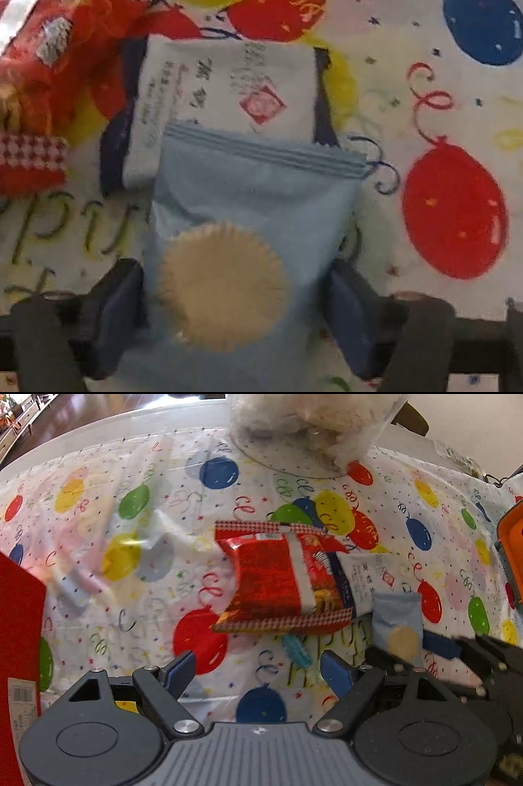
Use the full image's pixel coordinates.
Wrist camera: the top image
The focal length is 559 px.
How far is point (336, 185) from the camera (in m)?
0.145
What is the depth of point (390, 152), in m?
0.188
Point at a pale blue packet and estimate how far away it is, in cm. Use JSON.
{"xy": [240, 270], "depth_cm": 13.5}
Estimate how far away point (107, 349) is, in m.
0.098
